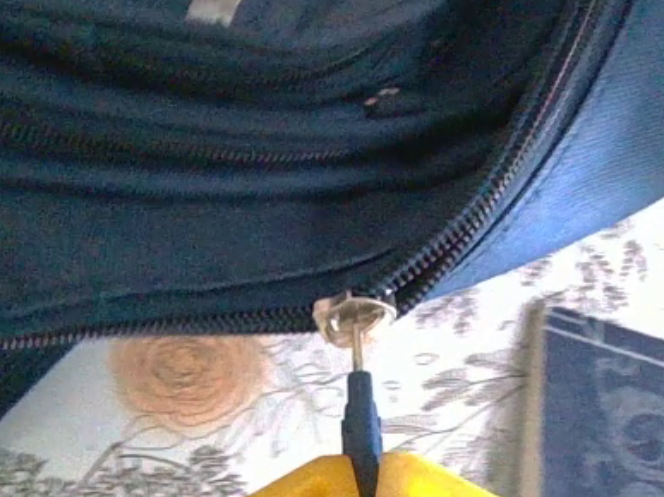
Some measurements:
The point at (26, 119) is farther from the camera than the point at (357, 326) by 3 centimeters.
Between the point at (488, 364) and the point at (59, 64), the more distant from the lens is the point at (488, 364).
From the lens, the point at (268, 264) is about 13 centimeters away.
Taking depth into account, the point at (26, 119) and the point at (488, 364) are 14 centimeters apart.
The depth of the point at (591, 312) is 22 centimeters.
